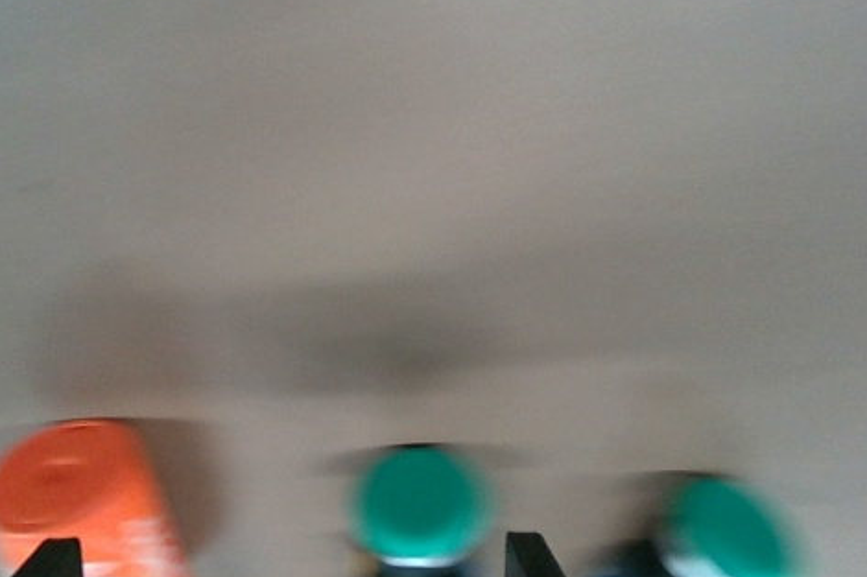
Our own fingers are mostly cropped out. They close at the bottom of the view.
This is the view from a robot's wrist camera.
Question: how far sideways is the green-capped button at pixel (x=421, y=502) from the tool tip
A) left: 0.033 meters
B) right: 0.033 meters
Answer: B

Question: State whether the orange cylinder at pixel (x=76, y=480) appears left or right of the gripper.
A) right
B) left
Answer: B

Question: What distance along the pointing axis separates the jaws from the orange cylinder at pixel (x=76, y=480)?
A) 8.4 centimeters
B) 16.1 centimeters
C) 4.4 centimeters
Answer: C

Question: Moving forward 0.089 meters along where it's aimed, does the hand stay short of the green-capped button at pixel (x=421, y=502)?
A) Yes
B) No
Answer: B

